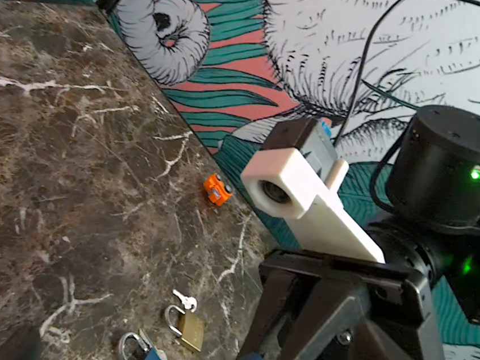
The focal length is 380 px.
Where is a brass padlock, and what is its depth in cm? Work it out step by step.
Position in the image: (187, 325)
Edge pixels: (166, 310), (202, 339)
Span in the image = √((202 − 166)² + (339 − 310)²) = 46 px
Physical span ≈ 5.0 cm
Distance = focal length × physical span ÷ span in the image = 380 × 5.0 ÷ 46 = 41.3 cm
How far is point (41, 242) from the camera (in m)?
0.368
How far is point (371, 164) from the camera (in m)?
0.678
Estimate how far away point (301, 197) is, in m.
0.195
